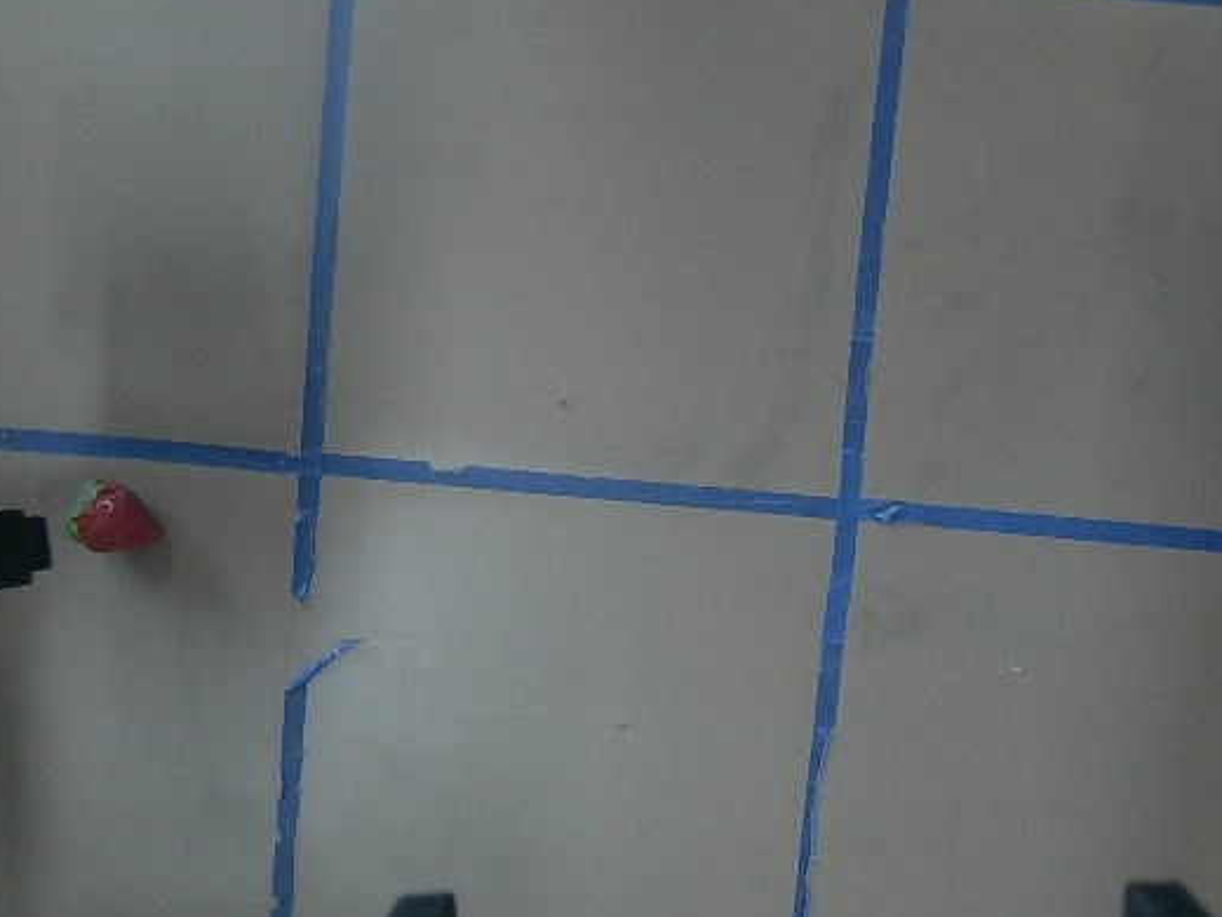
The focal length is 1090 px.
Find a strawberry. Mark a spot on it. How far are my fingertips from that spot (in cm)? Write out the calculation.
Where the fingertips would meet: at (784, 914), depth ≈ 16.0 cm
Strawberry: at (111, 518), depth ≈ 46.7 cm
Forward = object depth - fingertip depth = 46.7 - 16.0 = 30.7 cm
Right of the fingertips ≈ -26.5 cm
Down from the fingertips ≈ -5.9 cm
Distance = √(forward² + right² + down²) = √(30.7² + (-26.5)² + (-5.9)²) = 41.0 cm
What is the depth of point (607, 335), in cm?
48.6
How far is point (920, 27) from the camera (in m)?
0.47
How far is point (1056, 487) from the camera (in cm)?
49.1
